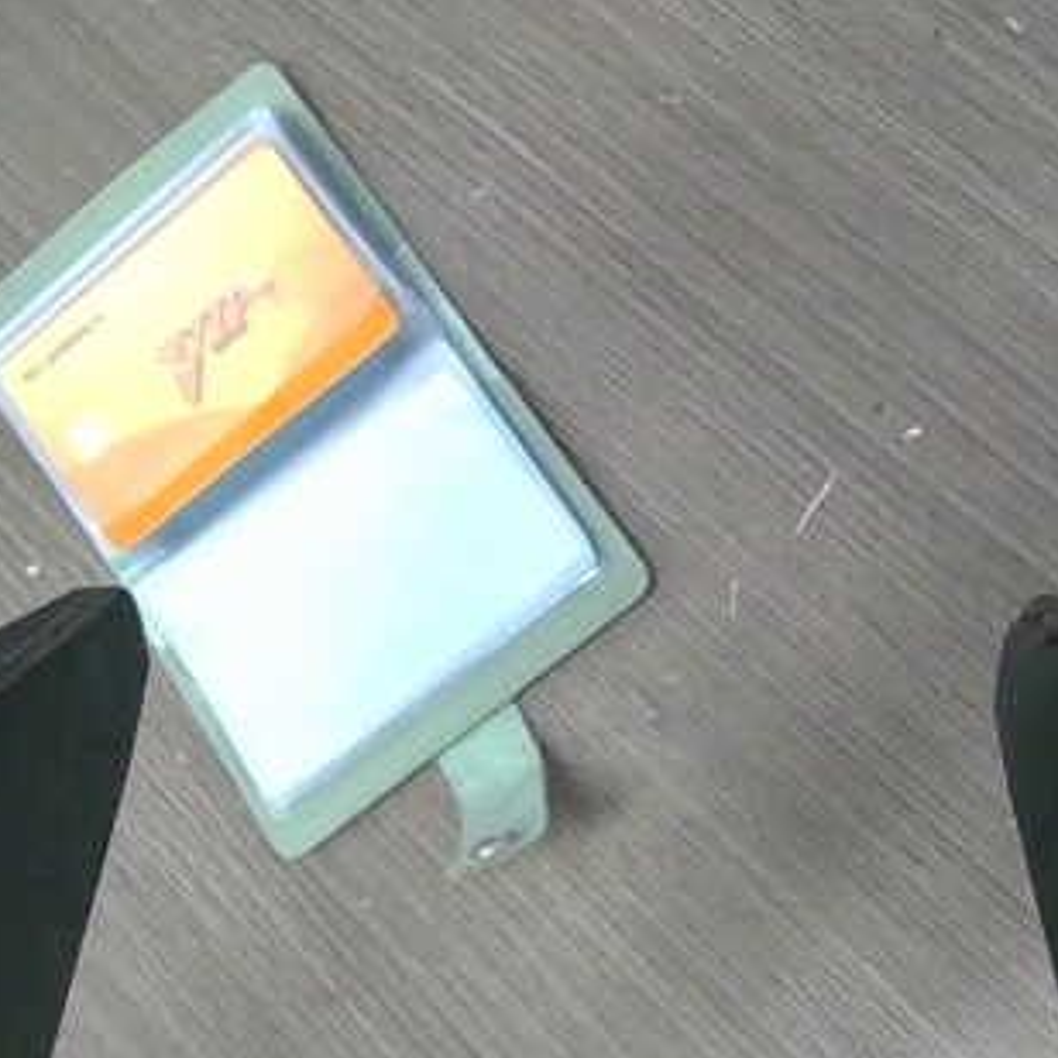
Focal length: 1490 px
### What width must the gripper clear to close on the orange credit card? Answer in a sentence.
That'd be about 55 mm.

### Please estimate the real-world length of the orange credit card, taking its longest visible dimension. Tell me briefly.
86 mm end to end.

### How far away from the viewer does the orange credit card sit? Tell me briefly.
About 334 mm.

